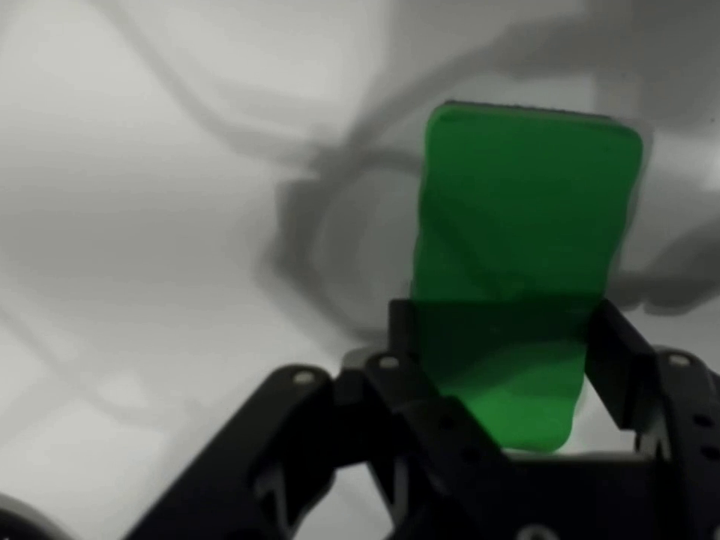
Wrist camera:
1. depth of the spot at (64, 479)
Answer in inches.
It's 8.6 inches away.
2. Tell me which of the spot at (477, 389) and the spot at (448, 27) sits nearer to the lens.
The spot at (448, 27), it seems.
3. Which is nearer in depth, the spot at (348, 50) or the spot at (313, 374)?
It looks like the spot at (313, 374) is nearer.
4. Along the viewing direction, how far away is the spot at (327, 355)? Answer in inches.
7.4 inches or so.
